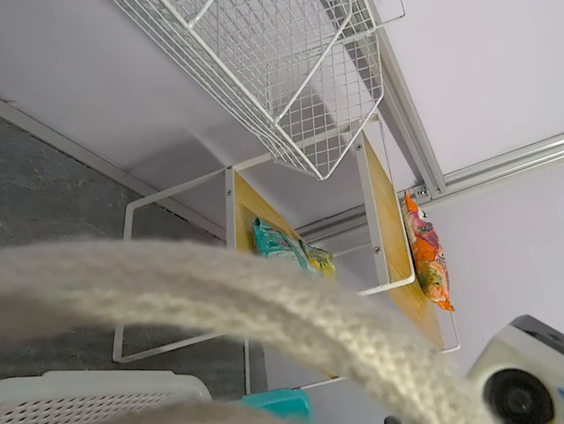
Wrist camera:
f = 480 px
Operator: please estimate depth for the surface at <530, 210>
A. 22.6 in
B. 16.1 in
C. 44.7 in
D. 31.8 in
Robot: D. 31.8 in
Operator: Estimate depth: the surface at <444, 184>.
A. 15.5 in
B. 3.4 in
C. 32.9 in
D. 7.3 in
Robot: C. 32.9 in
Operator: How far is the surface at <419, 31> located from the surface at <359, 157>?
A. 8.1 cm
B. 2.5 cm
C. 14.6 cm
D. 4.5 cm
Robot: C. 14.6 cm
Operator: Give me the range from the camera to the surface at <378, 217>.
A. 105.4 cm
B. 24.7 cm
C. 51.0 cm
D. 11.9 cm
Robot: C. 51.0 cm
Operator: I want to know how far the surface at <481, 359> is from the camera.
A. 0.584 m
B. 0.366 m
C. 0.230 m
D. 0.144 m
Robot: D. 0.144 m
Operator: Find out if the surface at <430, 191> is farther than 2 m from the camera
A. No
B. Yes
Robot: A. No
